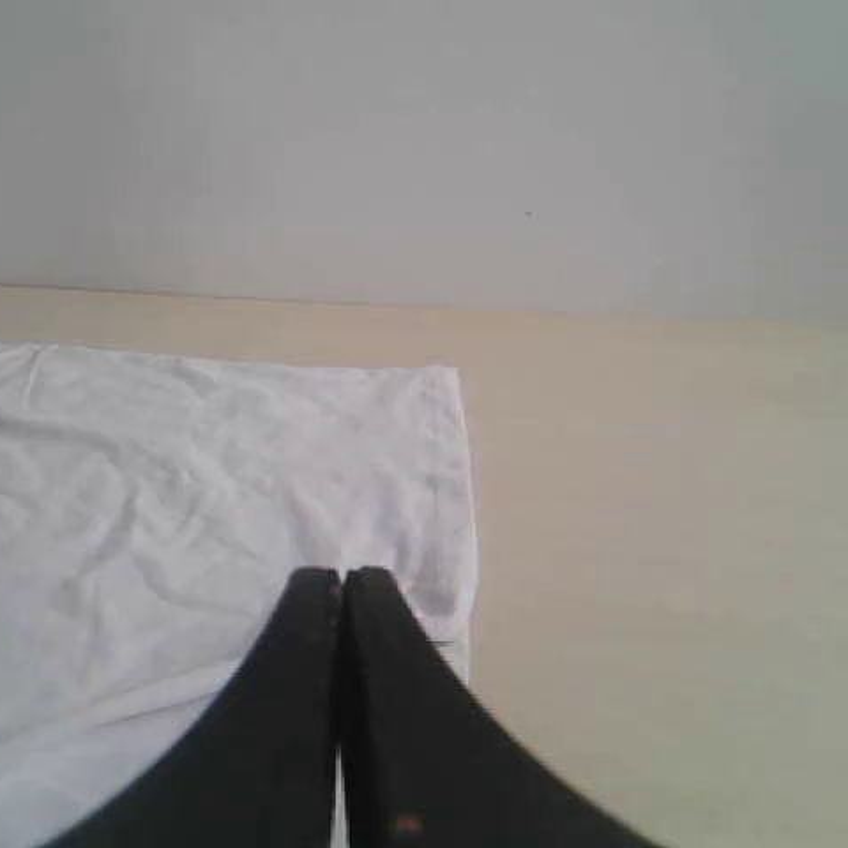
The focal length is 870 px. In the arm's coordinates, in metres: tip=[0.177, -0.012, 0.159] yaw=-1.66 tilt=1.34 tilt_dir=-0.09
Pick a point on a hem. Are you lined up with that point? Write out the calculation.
Hem: at (461, 504)
Where the gripper would land if lowered straight down: below the picture
Error right in the picture: about 0.071 m
Error up in the picture: about 0.270 m
Picture right, in the arm's axes = (cos(yaw), sin(yaw)) = (cos(-1.66), sin(-1.66)) = (-0.089, -0.996)
Picture up, in the arm's axes = (-sin(yaw), cos(yaw)) = (0.996, -0.089)
Move = error right * picture right + error up * picture up = 0.071 * (-0.089, -0.996) + 0.270 * (0.996, -0.089) = (0.263, -0.095) m
Goal = tip + move = (0.177, -0.012) + (0.263, -0.095) = (0.440, -0.107) m
Distance to move = sqrt(0.263^2 + (-0.095)^2) = 0.280 m
Lined up (within 0.02 m)? 0.280 >= 0.02, so no
